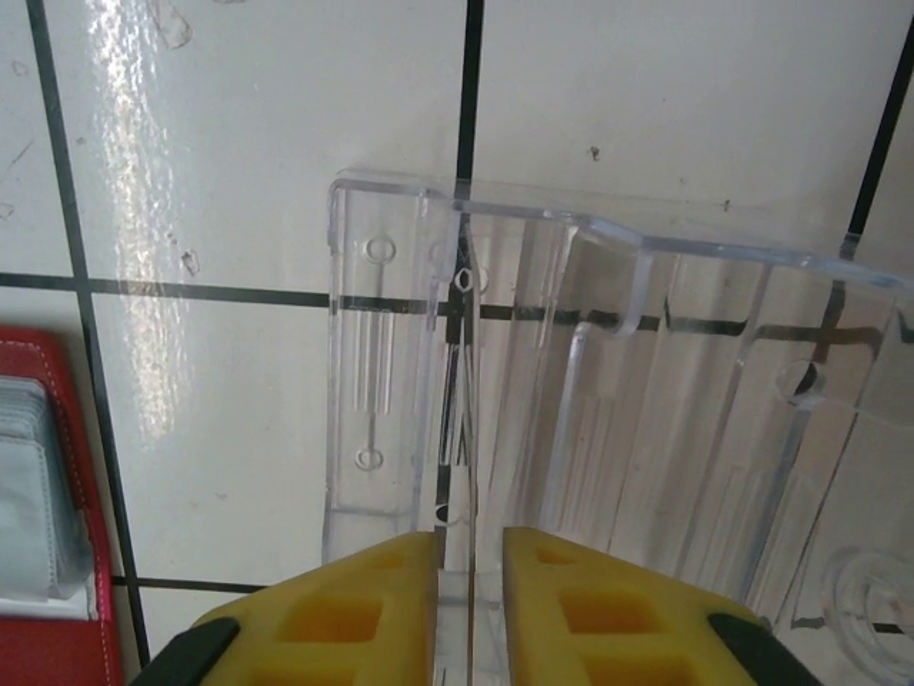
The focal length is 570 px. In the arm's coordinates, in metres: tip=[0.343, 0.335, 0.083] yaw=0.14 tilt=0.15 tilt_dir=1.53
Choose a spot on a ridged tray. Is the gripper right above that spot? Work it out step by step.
Ridged tray: at (600, 388)
Spot straight below the gripper: (459, 394)
Offset right in the image ≈ 0.039 m
Offset up in the image ≈ 0.000 m
Image right, in the arm's axes = (cos(yaw), sin(yaw)) = (cos(0.14), sin(0.14)) = (0.990, 0.140)
Image up, in the arm's axes = (-sin(yaw), cos(yaw)) = (-0.140, 0.990)
Move = offset right × image right + offset up × image up = 0.039 × (0.990, 0.140) + 0.000 × (-0.140, 0.990) = (0.039, 0.005) m
Target = tip + move = (0.343, 0.335) + (0.039, 0.005) = (0.382, 0.340) m
Length of the move = √(0.039² + 0.005²) = 0.039 m
Lined up (within 0.02 m)? 0.039 ≥ 0.02, so no
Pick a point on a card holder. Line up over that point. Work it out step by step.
Card holder: at (76, 458)
Spot straight below the gripper: (459, 394)
Offset right in the image ≈ -0.113 m
Offset up in the image ≈ -0.017 m
Image right, in the arm's axes = (cos(yaw), sin(yaw)) = (cos(0.14), sin(0.14)) = (0.990, 0.140)
Image up, in the arm's axes = (-sin(yaw), cos(yaw)) = (-0.140, 0.990)
Move = offset right × image right + offset up × image up = -0.113 × (0.990, 0.140) + (-0.017) × (-0.140, 0.990) = (-0.109, -0.033) m
Target = tip + move = (0.343, 0.335) + (-0.109, -0.033) = (0.234, 0.302) m
Length of the move = √((-0.109)² + (-0.033)²) = 0.114 m
Lined up before the move (within 0.02 m)? 0.114 ≥ 0.02, so no
